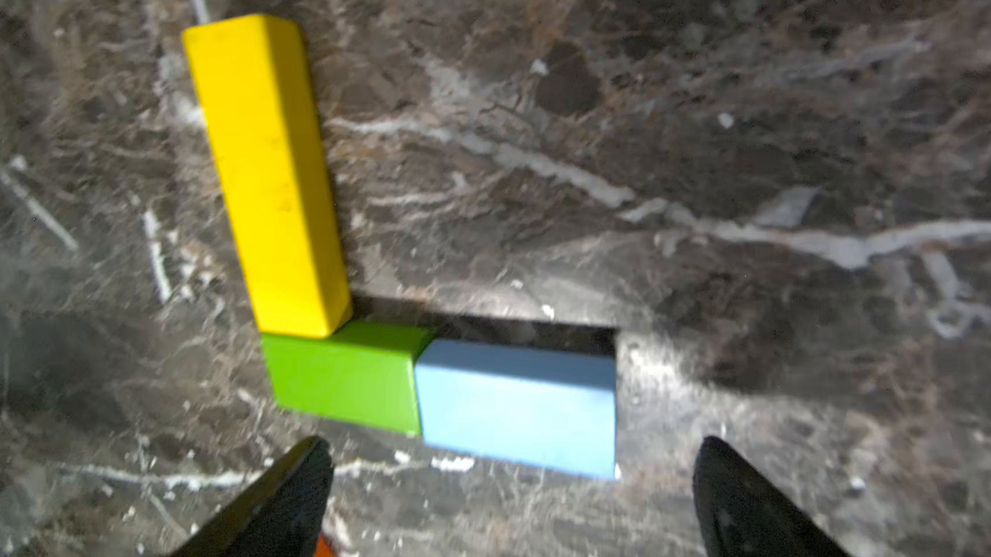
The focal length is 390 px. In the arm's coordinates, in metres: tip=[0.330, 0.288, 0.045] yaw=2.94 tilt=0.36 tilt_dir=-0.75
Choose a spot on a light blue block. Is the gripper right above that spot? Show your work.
Light blue block: pixel (511, 403)
Going straight down, the gripper lands at: (529, 405)
Gap right in the picture ≈ -0.005 m
Gap up in the picture ≈ -0.001 m
Picture right, in the arm's axes = (cos(yaw), sin(yaw)) = (cos(2.94), sin(2.94)) = (-0.980, 0.200)
Picture up, in the arm's axes = (-sin(yaw), cos(yaw)) = (-0.200, -0.980)
Move = gap right × picture right + gap up × picture up = -0.005 × (-0.980, 0.200) + (-0.001) × (-0.200, -0.980) = (0.005, 0.000) m
Goal = tip + move = (0.330, 0.288) + (0.005, 0.000) = (0.335, 0.288) m
Distance to move = √(0.005² + 0.000²) = 0.005 m
Lined up (within 0.02 m)? 0.005 < 0.02, so yes
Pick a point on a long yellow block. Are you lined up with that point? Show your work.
Long yellow block: pixel (249, 66)
Going straight down, the gripper lands at: (529, 405)
Gap right in the picture ≈ -0.080 m
Gap up in the picture ≈ 0.086 m
Picture right, in the arm's axes = (cos(yaw), sin(yaw)) = (cos(2.94), sin(2.94)) = (-0.980, 0.200)
Picture up, in the arm's axes = (-sin(yaw), cos(yaw)) = (-0.200, -0.980)
Move = gap right × picture right + gap up × picture up = -0.080 × (-0.980, 0.200) + 0.086 × (-0.200, -0.980) = (0.061, -0.100) m
Goal = tip + move = (0.330, 0.288) + (0.061, -0.100) = (0.391, 0.188) m
Distance to move = √(0.061² + (-0.100)²) = 0.117 m
Lined up (within 0.02 m)? 0.117 ≥ 0.02, so no
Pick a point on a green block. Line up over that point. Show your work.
Green block: pixel (342, 377)
Going straight down, the gripper lands at: (529, 405)
Gap right in the picture ≈ -0.064 m
Gap up in the picture ≈ -0.004 m
Picture right, in the arm's axes = (cos(yaw), sin(yaw)) = (cos(2.94), sin(2.94)) = (-0.980, 0.200)
Picture up, in the arm's axes = (-sin(yaw), cos(yaw)) = (-0.200, -0.980)
Move = gap right × picture right + gap up × picture up = -0.064 × (-0.980, 0.200) + (-0.004) × (-0.200, -0.980) = (0.064, -0.009) m
Goal = tip + move = (0.330, 0.288) + (0.064, -0.009) = (0.394, 0.279) m
Distance to move = √(0.064² + (-0.009)²) = 0.065 m
Lined up before moving (within 0.02 m)? 0.065 ≥ 0.02, so no
